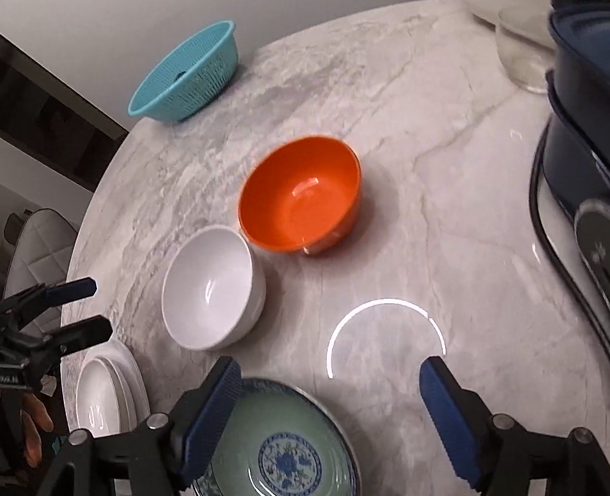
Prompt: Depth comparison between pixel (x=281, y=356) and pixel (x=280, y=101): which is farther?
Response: pixel (x=280, y=101)

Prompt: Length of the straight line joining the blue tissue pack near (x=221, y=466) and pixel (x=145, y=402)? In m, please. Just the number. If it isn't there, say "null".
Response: null

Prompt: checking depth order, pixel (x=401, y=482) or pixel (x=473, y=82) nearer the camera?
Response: pixel (x=401, y=482)

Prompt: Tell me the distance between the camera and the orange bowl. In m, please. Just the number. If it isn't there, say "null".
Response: 0.277

